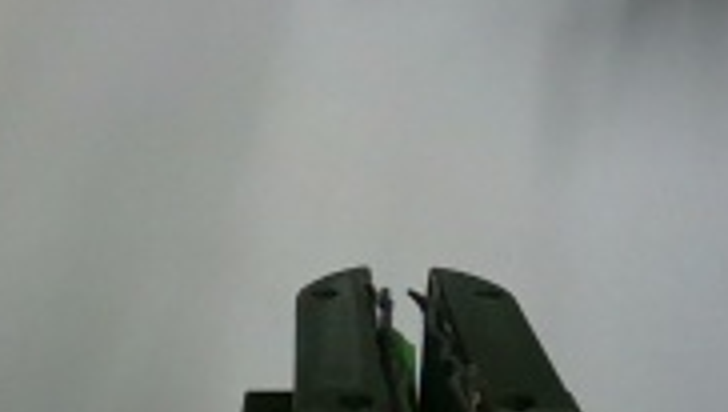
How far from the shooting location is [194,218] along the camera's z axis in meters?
0.249

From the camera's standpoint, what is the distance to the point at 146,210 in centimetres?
24.9

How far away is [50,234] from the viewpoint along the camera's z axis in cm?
24.0

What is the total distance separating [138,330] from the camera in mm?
227

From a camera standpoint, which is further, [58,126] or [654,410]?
[58,126]

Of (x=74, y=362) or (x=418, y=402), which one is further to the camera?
(x=74, y=362)

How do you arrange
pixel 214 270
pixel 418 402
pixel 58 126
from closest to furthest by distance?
pixel 418 402 < pixel 214 270 < pixel 58 126

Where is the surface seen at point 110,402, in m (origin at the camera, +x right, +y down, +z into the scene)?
(-0.065, 0.050, 0.214)

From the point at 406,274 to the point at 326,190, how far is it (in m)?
0.036

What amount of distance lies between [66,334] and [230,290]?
0.149ft

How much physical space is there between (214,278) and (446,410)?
0.526 feet

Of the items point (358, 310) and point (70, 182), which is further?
point (70, 182)

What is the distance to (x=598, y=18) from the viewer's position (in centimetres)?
31.8

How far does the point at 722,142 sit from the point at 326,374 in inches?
9.53

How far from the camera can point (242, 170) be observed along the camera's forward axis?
26.1cm

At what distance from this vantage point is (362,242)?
25.2 cm

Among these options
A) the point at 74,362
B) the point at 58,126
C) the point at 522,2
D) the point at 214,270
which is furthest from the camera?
the point at 522,2

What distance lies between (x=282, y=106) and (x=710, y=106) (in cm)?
14.2

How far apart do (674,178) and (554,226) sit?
0.046m

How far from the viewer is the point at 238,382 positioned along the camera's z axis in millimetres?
222

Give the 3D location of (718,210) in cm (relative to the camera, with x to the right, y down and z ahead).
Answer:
(10.9, 0.2, 27.5)

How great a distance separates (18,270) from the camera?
0.232 meters

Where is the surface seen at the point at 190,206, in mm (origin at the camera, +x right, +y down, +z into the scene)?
(-51, 0, 252)
